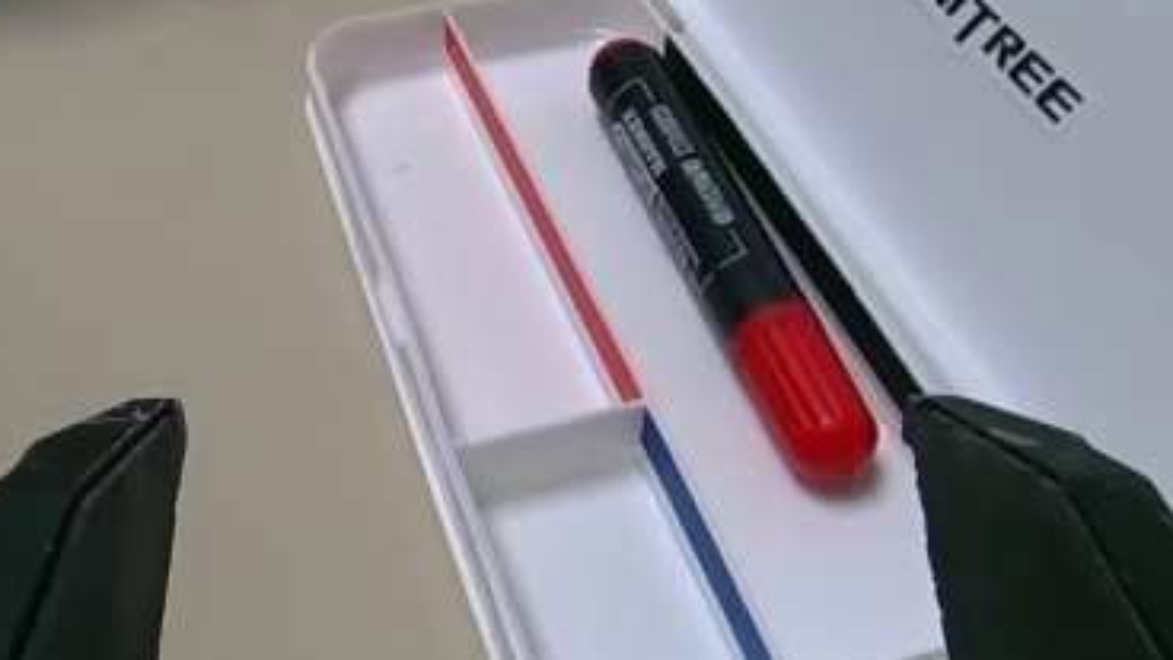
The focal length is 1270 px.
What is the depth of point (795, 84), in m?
0.270
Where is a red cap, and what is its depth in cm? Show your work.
Pixel: (782, 355)
Edges: (762, 417), (846, 371)
Span in pixels = √((846 - 762)² + (417 - 371)²) = 96 px
True span ≈ 1.7 cm
Distance from the camera = focal length × true span / span in pixels = 1270 × 1.7 / 96 = 22.5 cm
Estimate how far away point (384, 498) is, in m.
0.226
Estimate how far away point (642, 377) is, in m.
0.229
